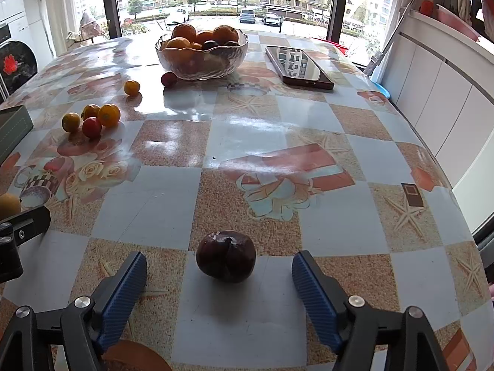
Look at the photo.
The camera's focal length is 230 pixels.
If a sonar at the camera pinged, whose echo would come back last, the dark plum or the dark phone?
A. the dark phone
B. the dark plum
A.
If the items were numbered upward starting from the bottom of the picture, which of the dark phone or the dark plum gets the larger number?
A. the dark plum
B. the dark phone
B.
